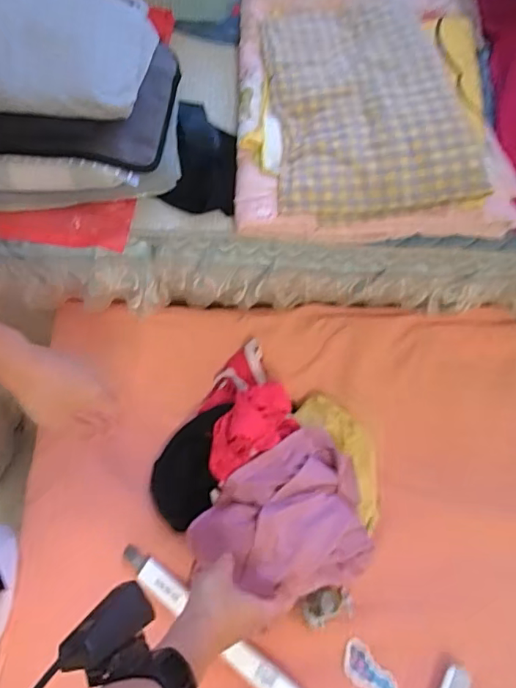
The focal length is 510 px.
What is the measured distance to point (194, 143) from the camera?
68.4 centimetres

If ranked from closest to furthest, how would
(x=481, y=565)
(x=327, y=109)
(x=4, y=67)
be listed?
1. (x=4, y=67)
2. (x=327, y=109)
3. (x=481, y=565)

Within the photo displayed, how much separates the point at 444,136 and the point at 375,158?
82 mm

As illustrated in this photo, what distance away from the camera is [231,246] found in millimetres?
684

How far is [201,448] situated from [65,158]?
412 millimetres

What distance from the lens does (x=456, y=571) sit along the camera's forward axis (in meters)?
0.74

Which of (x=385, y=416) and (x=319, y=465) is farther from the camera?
(x=385, y=416)

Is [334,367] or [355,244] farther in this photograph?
[334,367]

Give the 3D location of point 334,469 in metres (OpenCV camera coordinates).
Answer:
(0.088, 0.143, 0.681)

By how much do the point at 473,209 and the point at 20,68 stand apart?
56.6 cm

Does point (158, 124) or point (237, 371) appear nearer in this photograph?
point (158, 124)

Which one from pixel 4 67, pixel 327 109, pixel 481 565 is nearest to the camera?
pixel 4 67

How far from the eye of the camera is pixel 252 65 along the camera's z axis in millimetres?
697

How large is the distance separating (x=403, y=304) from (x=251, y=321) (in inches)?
9.78

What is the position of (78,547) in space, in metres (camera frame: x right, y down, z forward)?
(-0.235, 0.253, 0.697)

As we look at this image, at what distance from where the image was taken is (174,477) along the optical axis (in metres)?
0.70

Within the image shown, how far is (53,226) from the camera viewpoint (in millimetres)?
635

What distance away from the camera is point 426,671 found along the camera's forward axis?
70.3 centimetres

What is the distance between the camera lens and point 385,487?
767 millimetres

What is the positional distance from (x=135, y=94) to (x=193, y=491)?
0.50 meters

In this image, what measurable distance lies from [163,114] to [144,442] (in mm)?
436

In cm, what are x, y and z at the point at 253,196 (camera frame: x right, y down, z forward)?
(-0.6, -19.2, 63.7)

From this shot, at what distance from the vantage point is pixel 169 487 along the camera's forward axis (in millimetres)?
703
